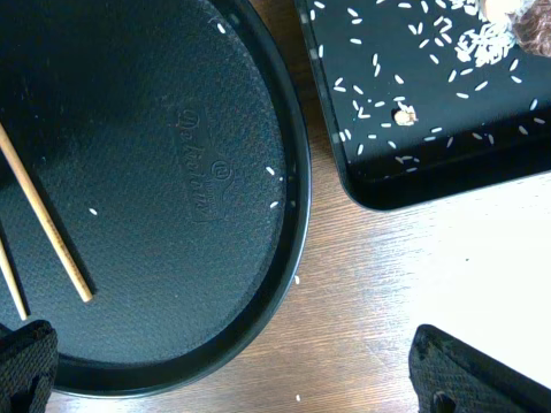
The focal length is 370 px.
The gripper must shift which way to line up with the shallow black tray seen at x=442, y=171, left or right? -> right
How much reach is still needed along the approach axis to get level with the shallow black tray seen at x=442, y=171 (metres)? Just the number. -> 0.151
